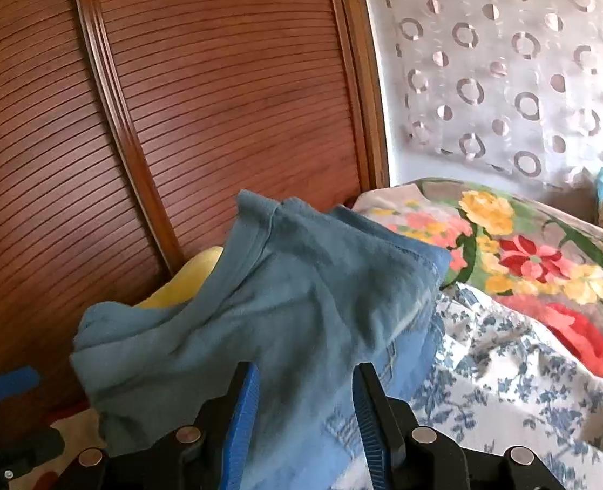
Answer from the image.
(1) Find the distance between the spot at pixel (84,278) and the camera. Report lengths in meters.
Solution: about 0.65 m
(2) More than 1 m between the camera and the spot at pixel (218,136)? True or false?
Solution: false
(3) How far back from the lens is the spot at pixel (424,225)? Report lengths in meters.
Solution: about 0.88 m
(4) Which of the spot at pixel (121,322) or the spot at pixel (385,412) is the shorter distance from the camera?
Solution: the spot at pixel (385,412)
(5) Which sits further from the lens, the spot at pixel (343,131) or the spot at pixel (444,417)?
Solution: the spot at pixel (343,131)
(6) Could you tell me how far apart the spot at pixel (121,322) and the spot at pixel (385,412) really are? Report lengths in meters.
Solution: about 0.23 m
